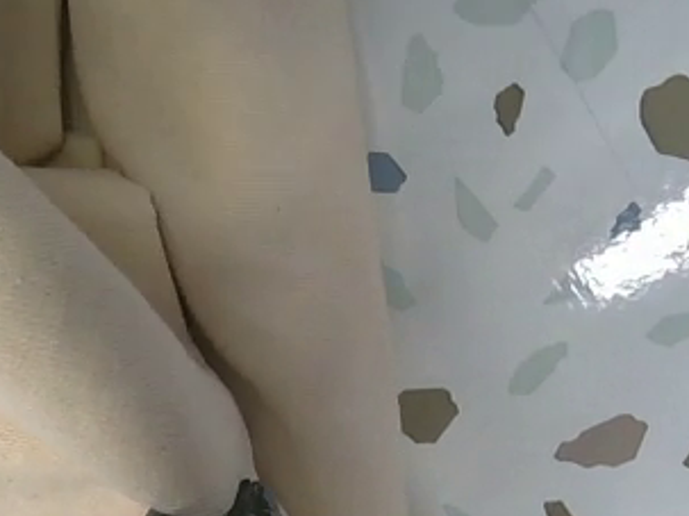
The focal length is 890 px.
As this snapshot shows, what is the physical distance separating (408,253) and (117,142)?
7.2cm

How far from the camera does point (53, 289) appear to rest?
118 mm

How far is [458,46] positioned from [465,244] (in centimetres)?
4.2

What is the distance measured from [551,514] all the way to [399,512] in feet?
0.174

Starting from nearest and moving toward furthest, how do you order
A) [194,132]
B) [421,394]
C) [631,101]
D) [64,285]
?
[64,285], [194,132], [631,101], [421,394]

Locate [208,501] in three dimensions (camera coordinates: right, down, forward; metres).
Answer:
(-0.020, 0.035, 0.124)

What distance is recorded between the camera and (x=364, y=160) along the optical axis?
0.584 feet

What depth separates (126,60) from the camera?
161 millimetres

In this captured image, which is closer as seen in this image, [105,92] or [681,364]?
[105,92]

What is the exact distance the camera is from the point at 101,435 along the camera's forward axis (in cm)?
12.1

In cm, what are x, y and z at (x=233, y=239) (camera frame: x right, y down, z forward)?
(-2.0, -0.3, 16.1)

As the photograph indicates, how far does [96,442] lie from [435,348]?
0.105 metres

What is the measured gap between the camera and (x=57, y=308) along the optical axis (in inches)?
4.65

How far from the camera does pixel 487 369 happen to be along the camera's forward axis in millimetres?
209

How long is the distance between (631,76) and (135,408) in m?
0.125

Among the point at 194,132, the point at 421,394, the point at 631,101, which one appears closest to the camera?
the point at 194,132

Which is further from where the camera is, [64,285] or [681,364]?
[681,364]

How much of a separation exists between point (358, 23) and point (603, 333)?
87 mm

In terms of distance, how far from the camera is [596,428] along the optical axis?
20.8 cm

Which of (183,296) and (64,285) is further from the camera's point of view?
(183,296)

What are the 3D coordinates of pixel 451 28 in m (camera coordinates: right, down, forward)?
(0.022, -0.048, 0.193)

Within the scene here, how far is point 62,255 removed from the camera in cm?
12.0

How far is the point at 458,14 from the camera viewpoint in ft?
0.631
